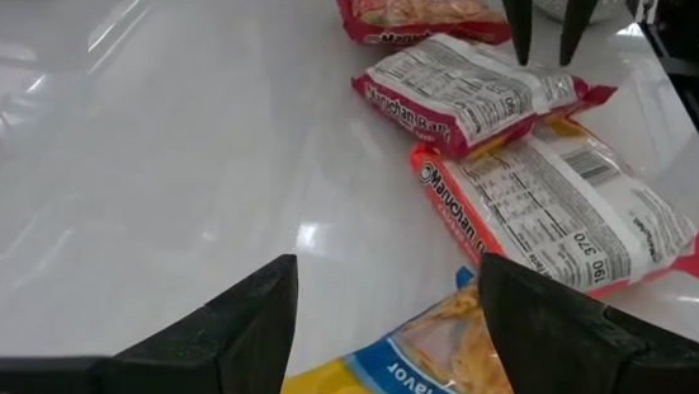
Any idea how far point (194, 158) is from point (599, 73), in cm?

33.7 centimetres.

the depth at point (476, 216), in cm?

22.3 centimetres.

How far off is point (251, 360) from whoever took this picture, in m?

0.072 metres.

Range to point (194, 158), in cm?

28.0 centimetres.

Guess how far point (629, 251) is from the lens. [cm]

19.9 centimetres.

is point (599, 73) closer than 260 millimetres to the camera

No.

